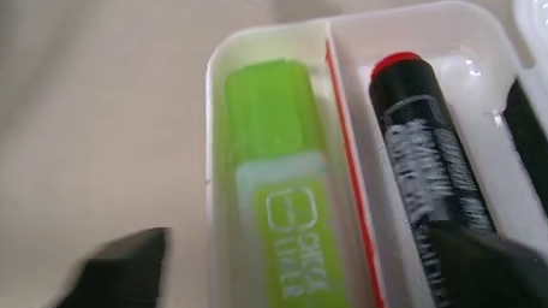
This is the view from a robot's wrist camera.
[request] Can you tell how far the lid at (274, 122) is from the camera?
[reply] About 5.5 inches
[request] For a two-finger grasp, how wide is the lid at (274, 122)?
[reply] About 1.1 inches
